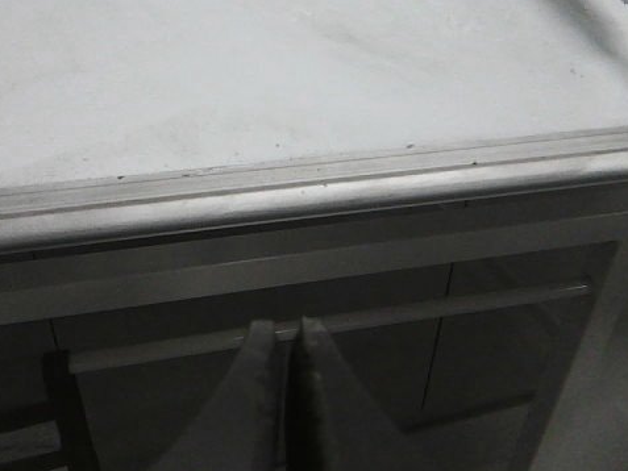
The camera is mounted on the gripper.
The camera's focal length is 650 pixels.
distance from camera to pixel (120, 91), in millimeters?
Estimated at 229 millimeters.
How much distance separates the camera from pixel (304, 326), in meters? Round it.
Pixel (304, 326) sits about 0.11 meters away.
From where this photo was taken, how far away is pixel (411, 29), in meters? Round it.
Its depth is about 0.25 meters.
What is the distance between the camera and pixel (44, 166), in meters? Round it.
Depth: 0.22 meters.
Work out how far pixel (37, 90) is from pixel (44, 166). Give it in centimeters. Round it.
Around 3 centimeters.
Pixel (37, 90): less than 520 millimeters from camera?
yes
